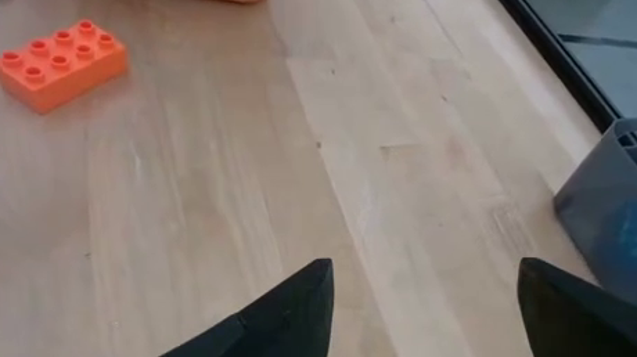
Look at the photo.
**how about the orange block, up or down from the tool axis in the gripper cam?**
up

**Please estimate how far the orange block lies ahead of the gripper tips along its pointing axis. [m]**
0.173

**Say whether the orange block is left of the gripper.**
Yes.

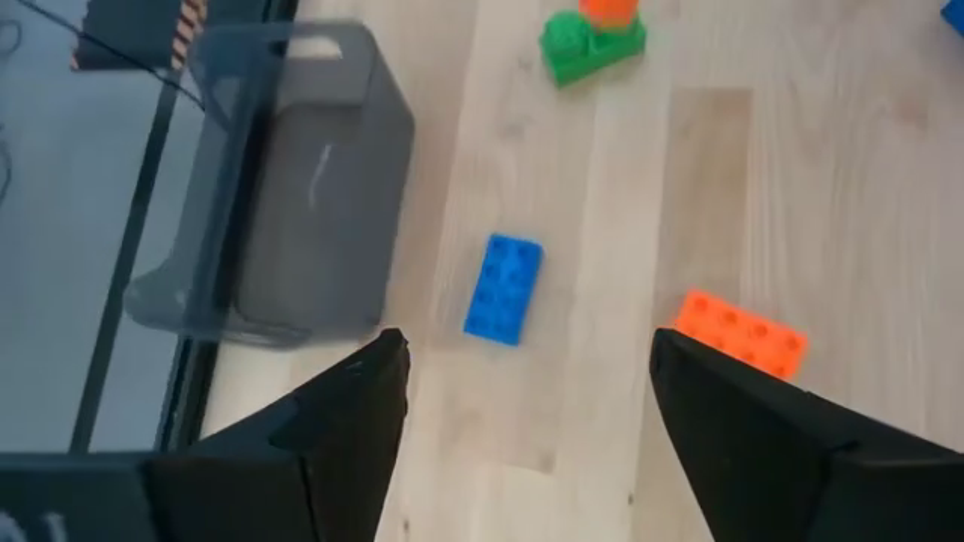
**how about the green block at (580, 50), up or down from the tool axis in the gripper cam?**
up

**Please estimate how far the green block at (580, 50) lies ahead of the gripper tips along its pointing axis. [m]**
0.239

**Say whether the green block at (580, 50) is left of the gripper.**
No.

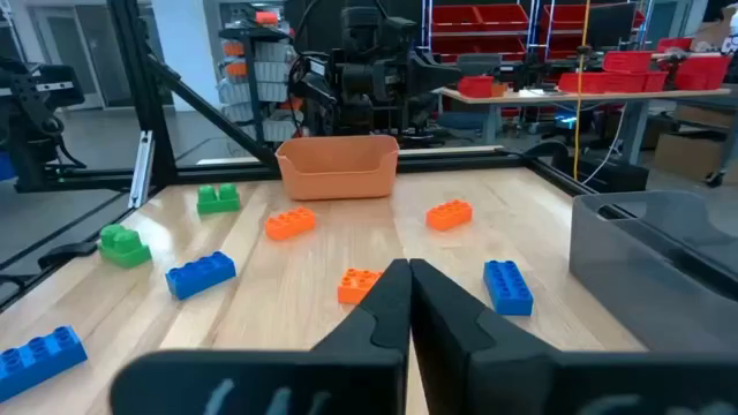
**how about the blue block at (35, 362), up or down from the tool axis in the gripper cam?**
down

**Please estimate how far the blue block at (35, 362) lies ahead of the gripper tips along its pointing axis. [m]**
0.128

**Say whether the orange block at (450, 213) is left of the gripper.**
No.

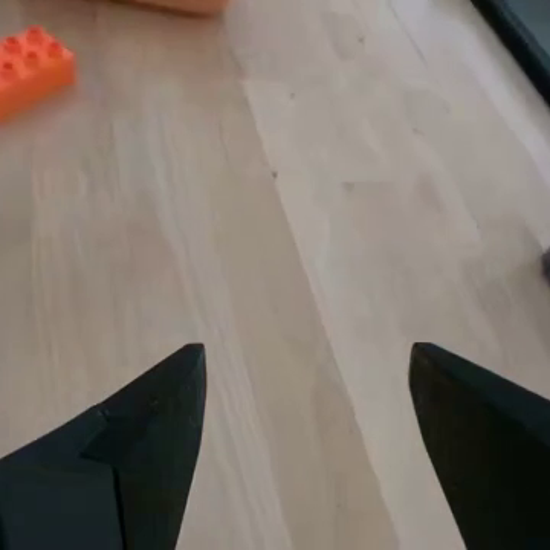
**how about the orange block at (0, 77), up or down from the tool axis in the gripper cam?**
up

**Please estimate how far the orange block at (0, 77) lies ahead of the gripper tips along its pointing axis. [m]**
0.193

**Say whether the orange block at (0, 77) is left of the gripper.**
Yes.

